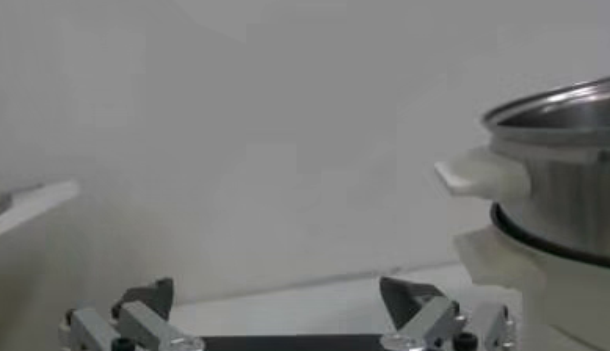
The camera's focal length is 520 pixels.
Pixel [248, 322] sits 63 centimeters from the camera.
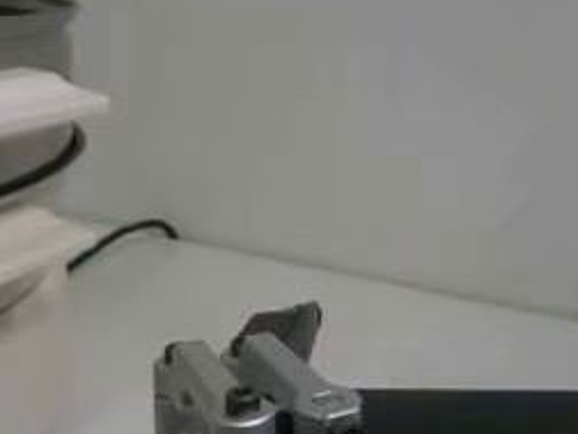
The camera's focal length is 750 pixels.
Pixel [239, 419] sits 15 centimeters from the camera.
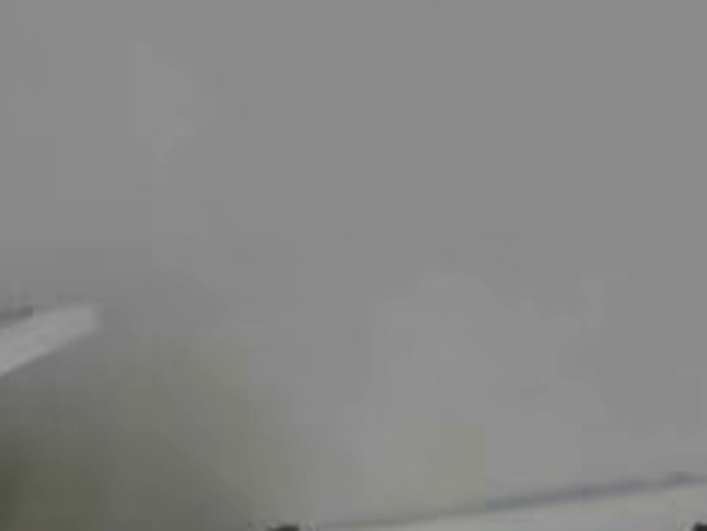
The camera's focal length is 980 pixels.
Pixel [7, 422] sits 82 centimeters from the camera.
